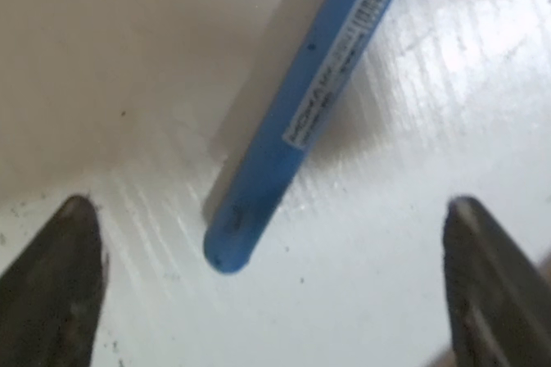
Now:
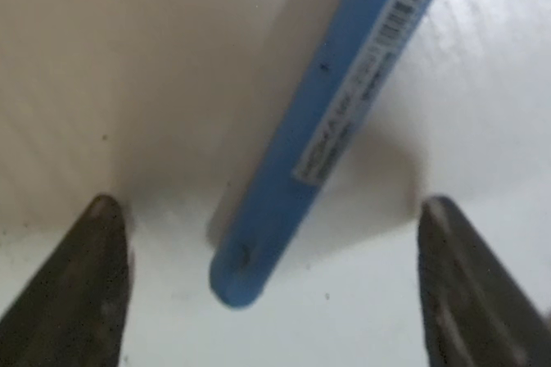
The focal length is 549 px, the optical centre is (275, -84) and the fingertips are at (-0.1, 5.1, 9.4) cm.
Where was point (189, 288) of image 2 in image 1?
[182, 262]
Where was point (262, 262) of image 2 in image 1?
[253, 225]
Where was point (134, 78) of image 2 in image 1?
[155, 58]
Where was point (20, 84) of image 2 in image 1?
[58, 61]
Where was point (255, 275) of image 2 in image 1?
[247, 238]
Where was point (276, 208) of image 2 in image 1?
[267, 170]
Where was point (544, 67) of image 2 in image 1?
[481, 63]
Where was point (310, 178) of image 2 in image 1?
[297, 142]
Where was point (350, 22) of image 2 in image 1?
[332, 10]
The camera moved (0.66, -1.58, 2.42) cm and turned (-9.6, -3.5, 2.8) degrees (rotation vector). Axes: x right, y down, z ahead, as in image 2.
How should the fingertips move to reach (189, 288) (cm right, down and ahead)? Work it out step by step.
Same point in image 1: (182, 262)
Lens distortion: small
Without the rotation = (182, 262) rotated by (9.6, 3.5, -2.8) degrees = (236, 146)
Disparity in y = 146 - 288 = -142 px
Pixels from centre = 146 - (-84) = 230 px
Depth = (focal length × move down - pixels from centre × move ahead) / disparity = (549 × (-1.58) - 230 × 2.42) / (-142) = (-867.42 - 556.6) / (-142) = -1424.02 / (-142) = 10.0 cm
Right of the camera ≈ -1.6 cm
Down from the camera ≈ 6.3 cm
From the fingertips = (right, down, depth) - fingertips = (-1.6, 6.3, 10.0) - (-0.1, 5.1, 9.4) = (-1.5, 1.2, 0.6) cm
Would the fingertips close on that exact spot? maybe
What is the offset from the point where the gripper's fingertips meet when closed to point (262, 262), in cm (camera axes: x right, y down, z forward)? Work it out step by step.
Same point in image 1: (253, 225)
Lens distortion: small
Without the rotation = (253, 225) rotated by (9.6, 3.5, -2.8) degrees = (299, 113)
Disparity in y = 113 - 262 = -149 px
Pixels from centre = 113 - (-84) = 197 px
Depth = (focal length × move down - pixels from centre × move ahead) / disparity = (549 × (-1.58) - 197 × 2.42) / (-149) = (-867.42 - 476.74) / (-149) = -1344.16 / (-149) = 9.0 cm
Right of the camera ≈ -0.2 cm
Down from the camera ≈ 5.3 cm
From the fingertips = (right, down, depth) - fingertips = (-0.2, 5.3, 9.0) - (-0.1, 5.1, 9.4) = (-0.1, 0.2, -0.4) cm
Would the fingertips close on that exact spot? yes
